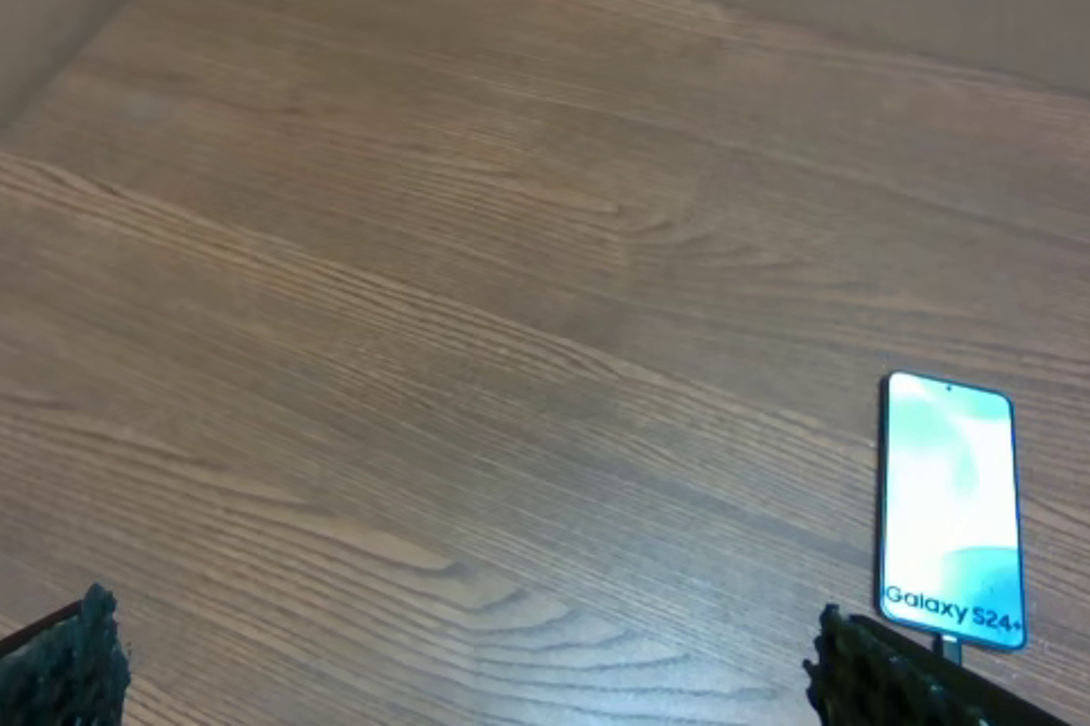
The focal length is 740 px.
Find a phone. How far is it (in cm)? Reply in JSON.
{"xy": [953, 578], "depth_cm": 40.2}
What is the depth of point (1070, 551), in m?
0.415
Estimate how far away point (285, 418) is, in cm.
45.4
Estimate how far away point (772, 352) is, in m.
0.475
